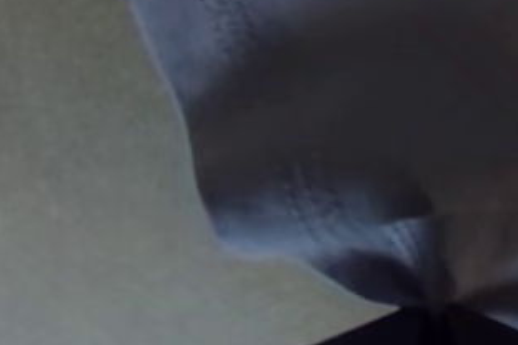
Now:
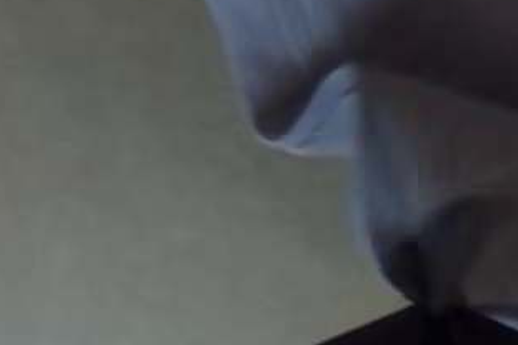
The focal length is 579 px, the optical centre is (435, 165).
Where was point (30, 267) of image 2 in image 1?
out of view
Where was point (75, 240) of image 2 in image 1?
[7, 203]
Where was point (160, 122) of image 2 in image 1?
[65, 55]
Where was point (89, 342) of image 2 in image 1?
[41, 316]
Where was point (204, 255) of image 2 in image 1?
[132, 206]
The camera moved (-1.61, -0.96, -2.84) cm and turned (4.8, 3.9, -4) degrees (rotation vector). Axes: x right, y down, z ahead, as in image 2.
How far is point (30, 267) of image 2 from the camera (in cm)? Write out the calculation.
In image 1: out of view, so can't triangulate
Depth ≈ 13.5 cm
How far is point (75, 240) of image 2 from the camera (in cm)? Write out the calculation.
In image 1: (7, 203)
Lens distortion: too large to triangulate
Depth ≈ 13.2 cm
